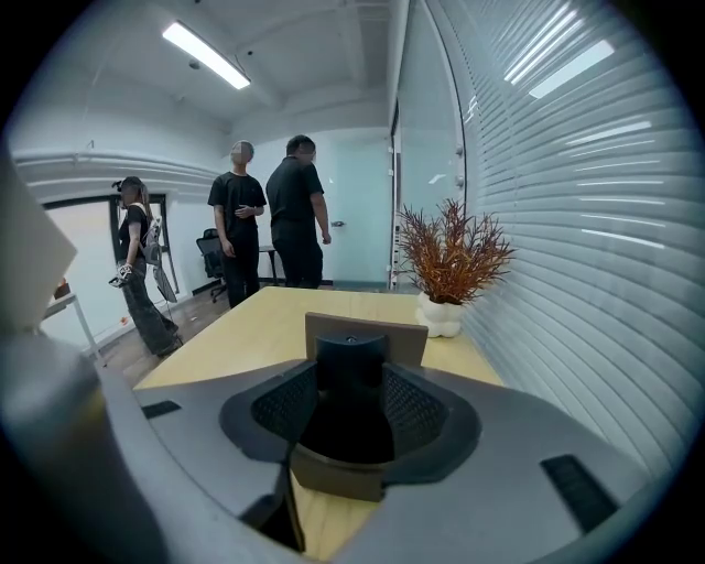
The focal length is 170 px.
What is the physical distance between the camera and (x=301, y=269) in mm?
1323

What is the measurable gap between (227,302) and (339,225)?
2.059 metres

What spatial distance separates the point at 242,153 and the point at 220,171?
1900mm

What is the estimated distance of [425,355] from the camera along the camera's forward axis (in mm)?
283

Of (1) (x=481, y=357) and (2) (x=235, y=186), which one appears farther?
(2) (x=235, y=186)

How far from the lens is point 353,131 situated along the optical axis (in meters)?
1.996

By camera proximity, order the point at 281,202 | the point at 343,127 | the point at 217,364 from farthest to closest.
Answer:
the point at 343,127
the point at 281,202
the point at 217,364

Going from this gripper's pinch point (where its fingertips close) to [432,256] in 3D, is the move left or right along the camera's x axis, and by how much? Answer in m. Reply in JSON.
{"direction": "right", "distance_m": 0.149}

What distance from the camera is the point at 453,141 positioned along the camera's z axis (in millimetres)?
373

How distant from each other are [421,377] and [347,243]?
2.531 metres

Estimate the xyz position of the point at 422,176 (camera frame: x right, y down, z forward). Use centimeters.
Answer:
(35.2, -52.9, 73.4)

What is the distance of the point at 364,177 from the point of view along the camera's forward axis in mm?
2183

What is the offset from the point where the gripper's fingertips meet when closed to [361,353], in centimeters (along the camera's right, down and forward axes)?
(1.1, -1.8, -3.0)

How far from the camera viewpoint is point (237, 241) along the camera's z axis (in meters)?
1.236

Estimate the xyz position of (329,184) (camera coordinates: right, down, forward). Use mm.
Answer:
(-353, -1439, 2283)

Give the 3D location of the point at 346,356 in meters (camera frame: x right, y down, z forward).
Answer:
(-0.003, 0.037, 0.076)

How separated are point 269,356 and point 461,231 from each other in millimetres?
400

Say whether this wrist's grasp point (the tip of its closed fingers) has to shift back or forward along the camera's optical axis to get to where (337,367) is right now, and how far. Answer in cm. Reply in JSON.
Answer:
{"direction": "back", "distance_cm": 2.9}

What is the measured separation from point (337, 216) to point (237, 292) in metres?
1.740

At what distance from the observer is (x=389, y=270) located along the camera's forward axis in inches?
100.01

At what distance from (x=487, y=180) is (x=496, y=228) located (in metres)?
0.126

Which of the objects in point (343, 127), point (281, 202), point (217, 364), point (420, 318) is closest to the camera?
point (217, 364)

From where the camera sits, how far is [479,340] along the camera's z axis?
35.5cm

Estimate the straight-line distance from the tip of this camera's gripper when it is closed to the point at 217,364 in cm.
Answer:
28.2

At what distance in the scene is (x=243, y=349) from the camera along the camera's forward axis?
27.5 cm

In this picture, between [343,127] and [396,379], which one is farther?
[343,127]

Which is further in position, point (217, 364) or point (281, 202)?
point (281, 202)
